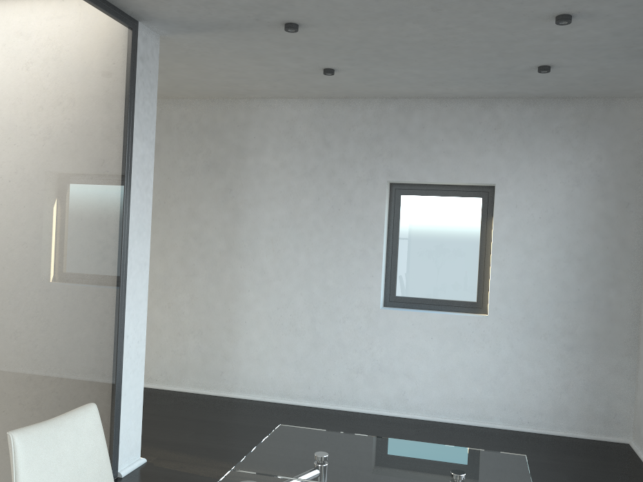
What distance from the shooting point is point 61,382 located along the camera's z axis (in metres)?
3.12

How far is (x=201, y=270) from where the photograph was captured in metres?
5.64

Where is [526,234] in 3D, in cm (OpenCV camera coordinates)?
(167, -5, 494)

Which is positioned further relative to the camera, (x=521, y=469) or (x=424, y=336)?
(x=424, y=336)

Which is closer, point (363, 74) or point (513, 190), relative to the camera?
point (363, 74)

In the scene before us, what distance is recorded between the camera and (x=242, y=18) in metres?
3.48

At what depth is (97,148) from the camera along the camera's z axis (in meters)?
3.31

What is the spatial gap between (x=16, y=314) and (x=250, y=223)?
2.87 meters

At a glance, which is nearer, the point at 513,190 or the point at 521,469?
the point at 521,469

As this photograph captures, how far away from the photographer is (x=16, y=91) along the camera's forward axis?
272 centimetres

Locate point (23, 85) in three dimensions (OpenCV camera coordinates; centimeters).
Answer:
(-133, -70, 277)

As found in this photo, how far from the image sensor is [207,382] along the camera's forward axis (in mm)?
5617

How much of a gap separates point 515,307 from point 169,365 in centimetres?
315

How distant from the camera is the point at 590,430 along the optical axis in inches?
189

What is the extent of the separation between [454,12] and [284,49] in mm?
1230

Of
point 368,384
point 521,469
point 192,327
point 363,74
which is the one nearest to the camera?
point 521,469

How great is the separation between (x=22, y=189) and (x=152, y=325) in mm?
3147

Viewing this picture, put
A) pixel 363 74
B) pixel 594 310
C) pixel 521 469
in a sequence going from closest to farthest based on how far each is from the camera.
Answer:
pixel 521 469 < pixel 363 74 < pixel 594 310

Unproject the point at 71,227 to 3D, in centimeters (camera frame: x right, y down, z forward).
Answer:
(-127, -7, 313)

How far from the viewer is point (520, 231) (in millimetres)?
4956

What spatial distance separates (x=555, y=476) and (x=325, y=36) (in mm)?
3170

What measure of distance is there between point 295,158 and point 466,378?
2.38 meters

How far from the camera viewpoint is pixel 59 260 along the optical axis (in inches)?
120
